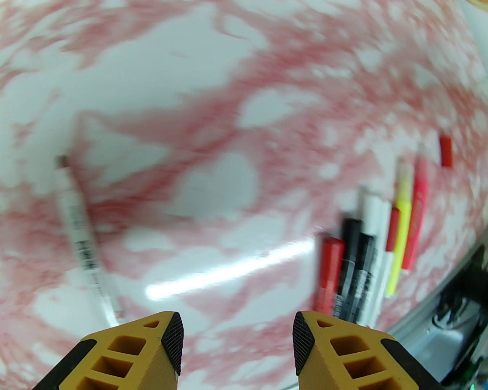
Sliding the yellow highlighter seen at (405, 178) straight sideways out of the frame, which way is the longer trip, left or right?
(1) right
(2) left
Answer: 2
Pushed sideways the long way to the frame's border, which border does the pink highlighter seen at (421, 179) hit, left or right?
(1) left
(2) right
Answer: 1
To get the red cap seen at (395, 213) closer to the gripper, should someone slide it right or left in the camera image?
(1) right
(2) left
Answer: 2
